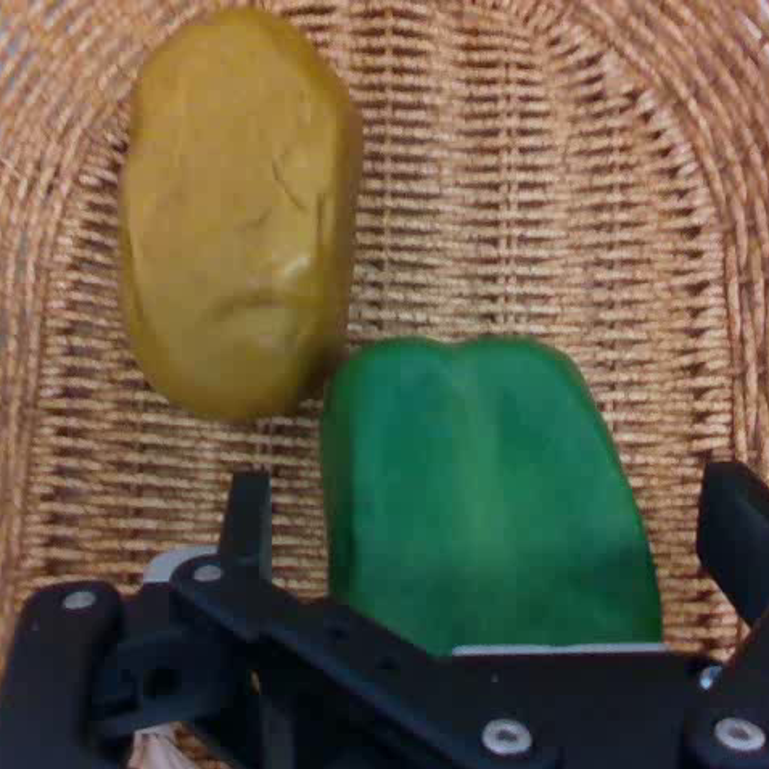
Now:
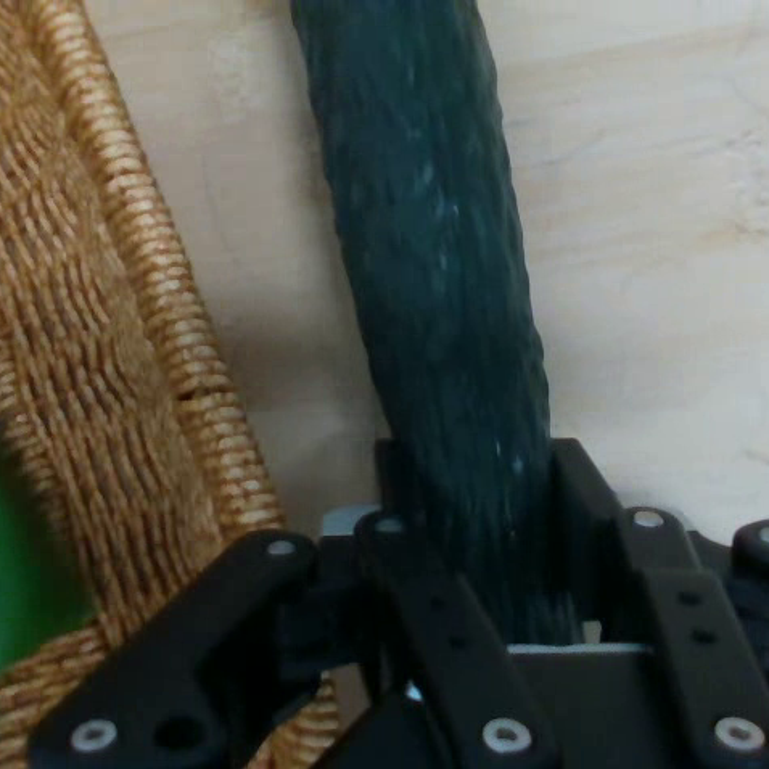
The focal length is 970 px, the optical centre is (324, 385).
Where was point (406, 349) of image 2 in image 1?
out of view
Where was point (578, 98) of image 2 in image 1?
out of view
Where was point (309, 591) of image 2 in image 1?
moved
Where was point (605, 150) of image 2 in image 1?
out of view
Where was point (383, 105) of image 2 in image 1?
out of view
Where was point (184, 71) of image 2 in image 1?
out of view
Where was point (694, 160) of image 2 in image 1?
out of view
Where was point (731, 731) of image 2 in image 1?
on the gripper
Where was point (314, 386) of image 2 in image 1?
out of view
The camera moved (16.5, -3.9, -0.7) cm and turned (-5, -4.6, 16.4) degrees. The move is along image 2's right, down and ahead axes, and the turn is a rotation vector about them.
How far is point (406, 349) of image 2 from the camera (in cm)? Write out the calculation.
Match in image 1: out of view, so can't triangulate
Estimated depth: about 17.6 cm
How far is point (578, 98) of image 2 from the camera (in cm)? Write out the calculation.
Match in image 1: out of view, so can't triangulate
Estimated depth: about 20.9 cm
